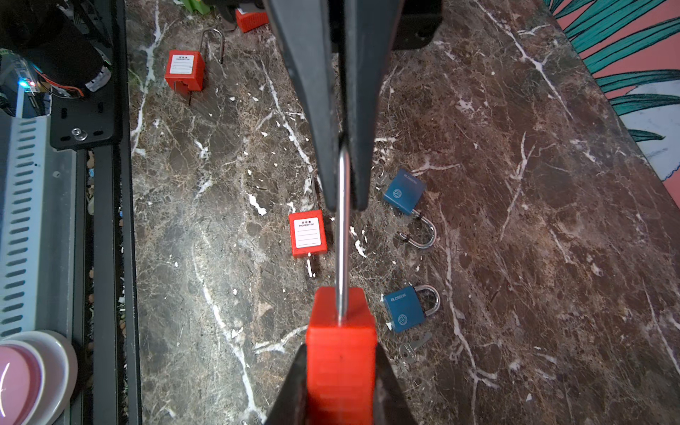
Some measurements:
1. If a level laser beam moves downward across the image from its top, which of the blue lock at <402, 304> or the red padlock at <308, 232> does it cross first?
The red padlock
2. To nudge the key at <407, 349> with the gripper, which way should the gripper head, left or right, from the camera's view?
Right
